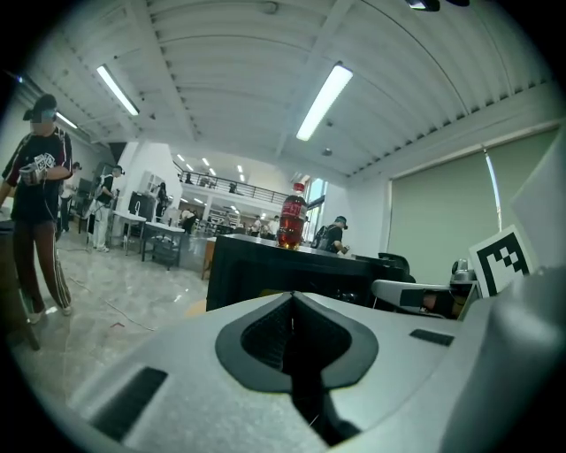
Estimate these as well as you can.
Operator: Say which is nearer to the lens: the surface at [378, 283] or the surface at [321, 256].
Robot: surface at [378, 283]
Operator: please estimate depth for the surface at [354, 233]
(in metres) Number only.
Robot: 2.73
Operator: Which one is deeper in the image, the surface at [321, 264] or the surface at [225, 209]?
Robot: surface at [225, 209]
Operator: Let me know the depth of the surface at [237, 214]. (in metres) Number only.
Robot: 4.39
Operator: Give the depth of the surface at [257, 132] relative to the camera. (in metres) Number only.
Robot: 2.20
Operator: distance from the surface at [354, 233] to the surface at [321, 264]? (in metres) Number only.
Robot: 2.86
